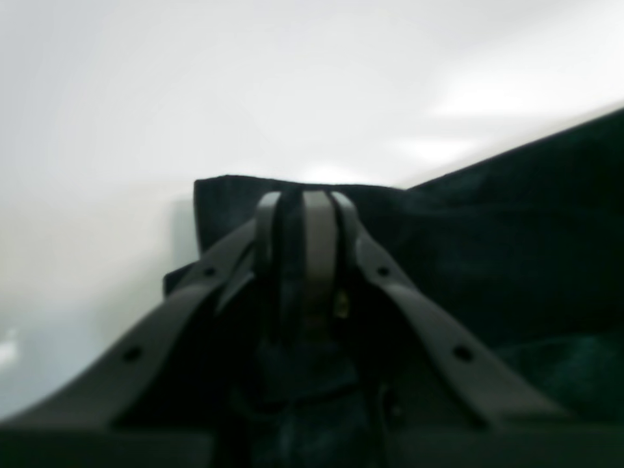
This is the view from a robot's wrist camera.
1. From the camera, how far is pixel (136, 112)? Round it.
I'd say 18cm.
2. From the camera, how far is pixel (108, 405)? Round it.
I'd say 5cm.
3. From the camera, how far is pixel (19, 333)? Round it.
I'd say 18cm.
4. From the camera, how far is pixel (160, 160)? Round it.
I'd say 18cm.
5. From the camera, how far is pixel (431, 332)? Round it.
I'd say 7cm.
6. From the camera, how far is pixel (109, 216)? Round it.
I'd say 18cm.
